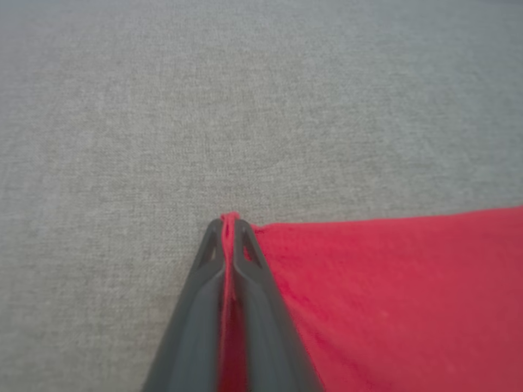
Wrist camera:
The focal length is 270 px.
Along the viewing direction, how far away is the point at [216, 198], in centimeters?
10 cm or so.
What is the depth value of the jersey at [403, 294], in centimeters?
Its depth is about 9 cm.
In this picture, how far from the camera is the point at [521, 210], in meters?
Around 0.11 m.
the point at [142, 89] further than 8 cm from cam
yes
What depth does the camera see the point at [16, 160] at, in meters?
It's about 0.10 m away.
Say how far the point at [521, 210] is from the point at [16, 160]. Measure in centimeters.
~20 cm
